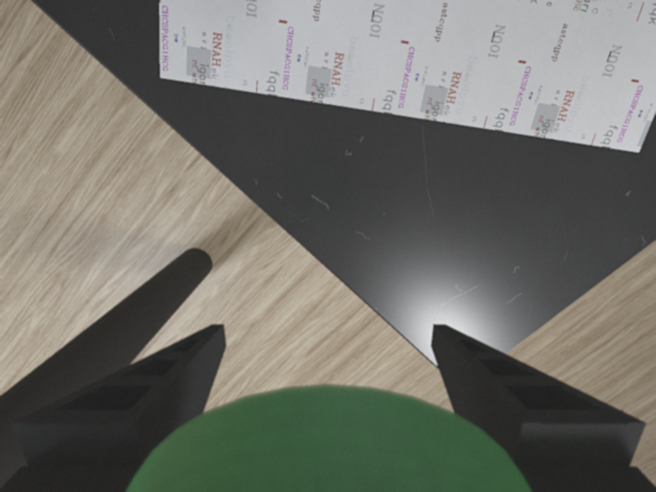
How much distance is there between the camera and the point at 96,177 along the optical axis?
83.5 centimetres

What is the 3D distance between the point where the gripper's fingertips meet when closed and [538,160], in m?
0.19

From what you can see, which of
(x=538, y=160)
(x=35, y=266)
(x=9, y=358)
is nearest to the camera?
(x=538, y=160)

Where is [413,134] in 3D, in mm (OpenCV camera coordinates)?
(53, -69, 203)

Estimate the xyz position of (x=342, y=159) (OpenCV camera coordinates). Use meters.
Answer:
(0.009, -0.054, 0.207)

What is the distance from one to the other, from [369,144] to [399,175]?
0.03 metres

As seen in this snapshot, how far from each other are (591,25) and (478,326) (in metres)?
0.20

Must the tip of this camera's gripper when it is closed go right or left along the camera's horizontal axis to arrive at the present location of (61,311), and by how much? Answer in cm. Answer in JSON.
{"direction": "left", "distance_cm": 76.8}

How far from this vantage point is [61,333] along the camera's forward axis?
0.97 metres

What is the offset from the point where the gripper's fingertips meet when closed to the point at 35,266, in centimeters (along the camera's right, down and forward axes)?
(-80.7, 2.6, 79.5)

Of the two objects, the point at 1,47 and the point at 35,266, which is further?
the point at 35,266

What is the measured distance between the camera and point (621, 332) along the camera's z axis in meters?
0.99

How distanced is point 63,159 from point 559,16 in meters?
1.02

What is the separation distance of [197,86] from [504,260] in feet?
0.75

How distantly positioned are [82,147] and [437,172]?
0.93 m

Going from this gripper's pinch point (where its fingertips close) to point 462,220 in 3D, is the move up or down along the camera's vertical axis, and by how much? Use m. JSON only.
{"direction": "up", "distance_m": 0.047}

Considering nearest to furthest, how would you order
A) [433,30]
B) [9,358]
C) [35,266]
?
[433,30] < [35,266] < [9,358]

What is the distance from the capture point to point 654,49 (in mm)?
190

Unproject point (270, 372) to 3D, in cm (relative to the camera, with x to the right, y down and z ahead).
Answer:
(-17.9, 39.1, 101.9)

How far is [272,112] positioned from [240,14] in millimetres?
53

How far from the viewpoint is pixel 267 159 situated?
20.7cm

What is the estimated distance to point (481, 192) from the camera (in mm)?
215

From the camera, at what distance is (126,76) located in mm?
192

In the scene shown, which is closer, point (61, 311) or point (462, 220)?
point (462, 220)

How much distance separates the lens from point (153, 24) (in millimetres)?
184

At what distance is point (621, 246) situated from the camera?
22.7cm
